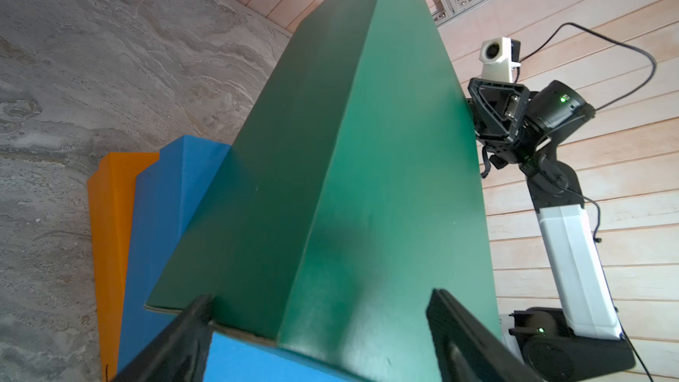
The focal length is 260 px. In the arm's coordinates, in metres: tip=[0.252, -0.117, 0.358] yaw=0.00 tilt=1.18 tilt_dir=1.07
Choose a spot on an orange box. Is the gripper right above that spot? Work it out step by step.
Orange box: pixel (111, 184)
Spot straight below the gripper: (323, 302)
Gap right in the image: about -0.040 m
Gap up in the image: about 0.089 m
Image right, in the arm's axes = (cos(yaw), sin(yaw)) = (cos(0.00), sin(0.00)) = (1.000, 0.000)
Image up, in the arm's axes = (-sin(yaw), cos(yaw)) = (0.000, 1.000)
Move = gap right * image right + gap up * image up = -0.040 * (1.000, 0.000) + 0.089 * (0.000, 1.000) = (-0.040, 0.089) m
Goal = tip + move = (0.252, -0.117) + (-0.040, 0.089) = (0.212, -0.028) m
Distance to move = sqrt((-0.040)^2 + 0.089^2) = 0.098 m
Lined up (within 0.02 m)? 0.098 >= 0.02, so no
